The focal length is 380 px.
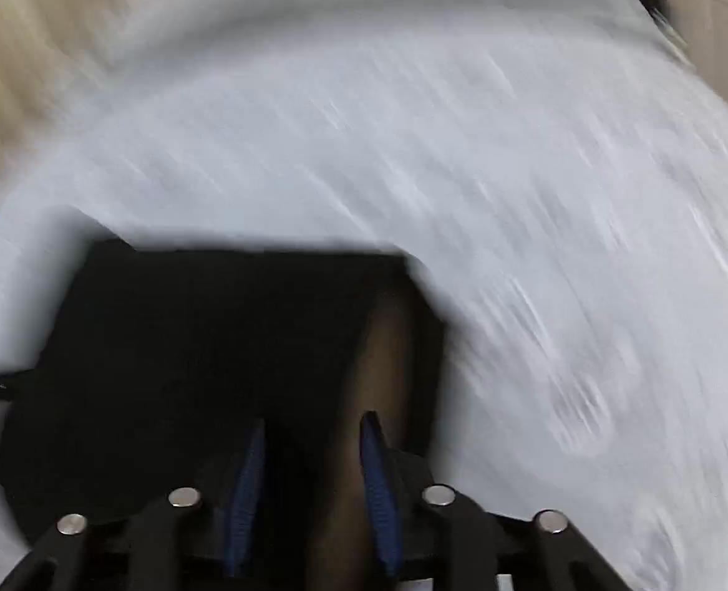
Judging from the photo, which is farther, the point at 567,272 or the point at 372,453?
the point at 567,272

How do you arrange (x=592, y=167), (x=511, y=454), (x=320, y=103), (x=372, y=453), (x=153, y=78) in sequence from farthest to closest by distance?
(x=153, y=78), (x=320, y=103), (x=592, y=167), (x=511, y=454), (x=372, y=453)

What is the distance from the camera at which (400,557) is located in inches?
2.35

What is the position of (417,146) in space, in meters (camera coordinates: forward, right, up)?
(0.320, 0.050, 0.131)

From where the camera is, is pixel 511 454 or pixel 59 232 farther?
pixel 59 232

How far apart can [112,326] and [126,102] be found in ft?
1.933

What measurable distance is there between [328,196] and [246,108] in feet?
0.751

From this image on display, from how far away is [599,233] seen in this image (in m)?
0.246

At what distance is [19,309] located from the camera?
0.861 feet

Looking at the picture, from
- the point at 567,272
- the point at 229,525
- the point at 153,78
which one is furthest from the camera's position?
the point at 153,78

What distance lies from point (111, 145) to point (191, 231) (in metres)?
0.314

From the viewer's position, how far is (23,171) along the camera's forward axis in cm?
48.8

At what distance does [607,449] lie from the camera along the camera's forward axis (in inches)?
6.35

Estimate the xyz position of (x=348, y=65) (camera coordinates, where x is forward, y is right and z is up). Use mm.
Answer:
(461, -11, 318)

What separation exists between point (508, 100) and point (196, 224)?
350 mm

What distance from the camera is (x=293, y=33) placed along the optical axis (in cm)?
62.0

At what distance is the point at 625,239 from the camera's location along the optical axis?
0.241 meters

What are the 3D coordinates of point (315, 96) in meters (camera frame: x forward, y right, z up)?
(0.405, -0.049, 0.234)

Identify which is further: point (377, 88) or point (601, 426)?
point (377, 88)

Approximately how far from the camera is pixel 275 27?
0.687 m

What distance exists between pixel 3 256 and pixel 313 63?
50.2 centimetres

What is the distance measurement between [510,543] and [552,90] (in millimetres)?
493

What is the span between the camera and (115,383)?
0.171 meters
